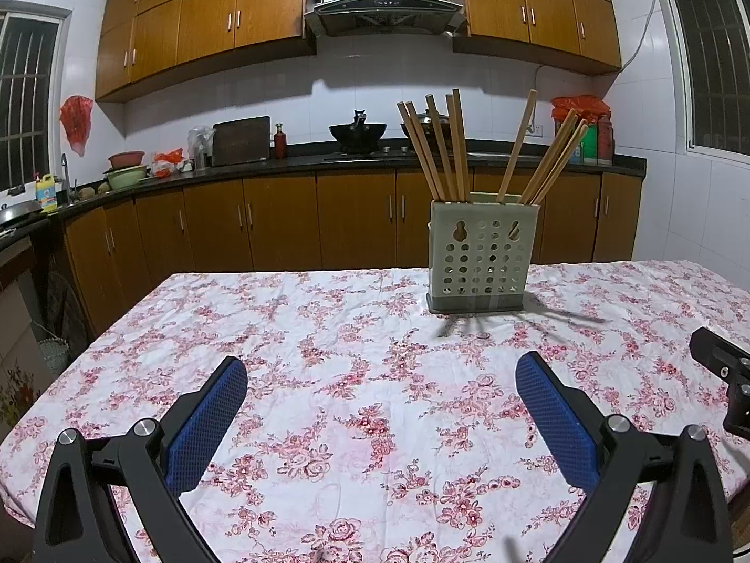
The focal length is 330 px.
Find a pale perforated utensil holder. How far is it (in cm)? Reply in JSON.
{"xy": [480, 243], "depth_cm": 37.5}
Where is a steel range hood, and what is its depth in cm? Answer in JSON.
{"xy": [384, 3], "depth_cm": 129.9}
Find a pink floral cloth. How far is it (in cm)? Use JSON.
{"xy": [381, 457], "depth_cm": 20.9}
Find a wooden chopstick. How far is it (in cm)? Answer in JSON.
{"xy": [402, 108], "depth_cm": 28.5}
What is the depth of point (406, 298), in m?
0.452
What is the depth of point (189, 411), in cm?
7.3
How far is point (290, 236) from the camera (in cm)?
159.0
